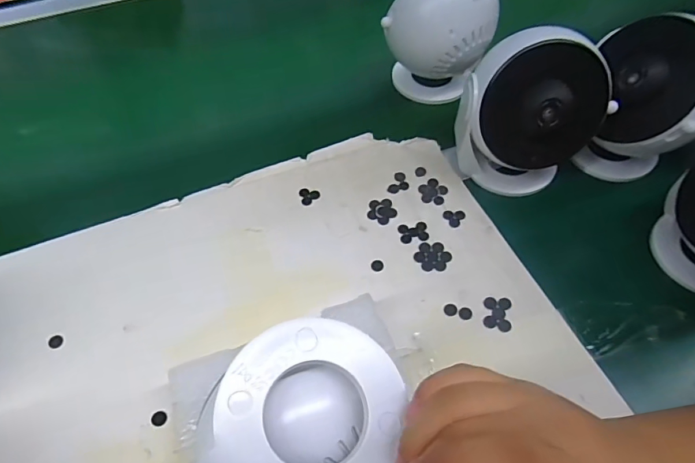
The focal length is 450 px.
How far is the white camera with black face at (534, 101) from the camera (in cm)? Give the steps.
Endpoints: (535, 26), (534, 193)
Actual size ≈ 13.9 cm
Apparent size = sqrt((535 - 534)^2 + (193 - 26)^2) = 167 px
Depth = focal length * actual size / apparent size = 450 * 13.9 / 167 = 37.5 cm
